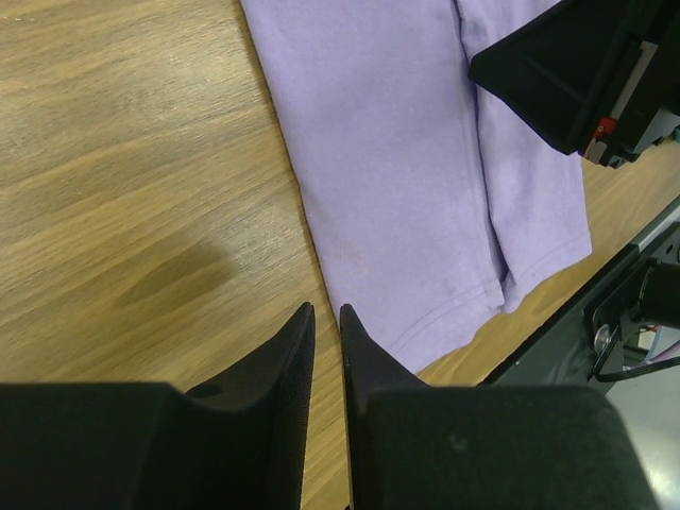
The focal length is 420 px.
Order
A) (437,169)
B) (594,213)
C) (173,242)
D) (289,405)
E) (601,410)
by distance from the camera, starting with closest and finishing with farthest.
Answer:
(601,410) → (289,405) → (173,242) → (437,169) → (594,213)

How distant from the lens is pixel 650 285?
40.1 centimetres

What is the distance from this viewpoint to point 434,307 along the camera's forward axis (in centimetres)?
25.9

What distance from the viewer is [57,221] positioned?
5.85 inches

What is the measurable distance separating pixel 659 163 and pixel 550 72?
12.55 inches

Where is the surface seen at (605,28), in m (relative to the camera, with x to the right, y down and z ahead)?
(0.103, -0.091, 0.161)

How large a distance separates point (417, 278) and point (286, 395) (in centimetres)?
17.5

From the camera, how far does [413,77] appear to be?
22.1cm

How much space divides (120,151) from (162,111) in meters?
0.022

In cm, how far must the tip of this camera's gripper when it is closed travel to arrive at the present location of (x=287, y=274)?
5.9

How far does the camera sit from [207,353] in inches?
7.38

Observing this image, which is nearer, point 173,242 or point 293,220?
point 173,242

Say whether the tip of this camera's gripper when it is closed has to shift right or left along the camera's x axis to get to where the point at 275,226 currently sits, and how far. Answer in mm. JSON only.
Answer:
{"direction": "left", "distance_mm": 25}

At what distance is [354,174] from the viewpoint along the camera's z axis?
0.211m

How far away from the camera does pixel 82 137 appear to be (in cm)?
14.8

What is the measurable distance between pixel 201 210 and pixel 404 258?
0.116 metres

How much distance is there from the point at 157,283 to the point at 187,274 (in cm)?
1.2

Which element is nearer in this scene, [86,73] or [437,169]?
[86,73]

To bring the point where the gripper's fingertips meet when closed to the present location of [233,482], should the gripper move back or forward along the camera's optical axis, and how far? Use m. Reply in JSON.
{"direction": "back", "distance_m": 0.093}

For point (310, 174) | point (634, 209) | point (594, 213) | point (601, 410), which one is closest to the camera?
point (601, 410)

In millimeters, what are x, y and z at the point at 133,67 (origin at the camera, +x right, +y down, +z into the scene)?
(-78, -72, 153)

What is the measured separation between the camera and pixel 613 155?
162 millimetres

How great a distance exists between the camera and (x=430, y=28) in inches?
8.70

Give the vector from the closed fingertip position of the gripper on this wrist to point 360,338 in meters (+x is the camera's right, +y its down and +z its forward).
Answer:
(0.011, 0.002, -0.041)

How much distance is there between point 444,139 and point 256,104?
0.371ft

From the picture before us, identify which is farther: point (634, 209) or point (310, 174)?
point (634, 209)

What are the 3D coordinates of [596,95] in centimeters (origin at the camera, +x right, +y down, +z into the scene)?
(10.0, -6.5, 16.1)
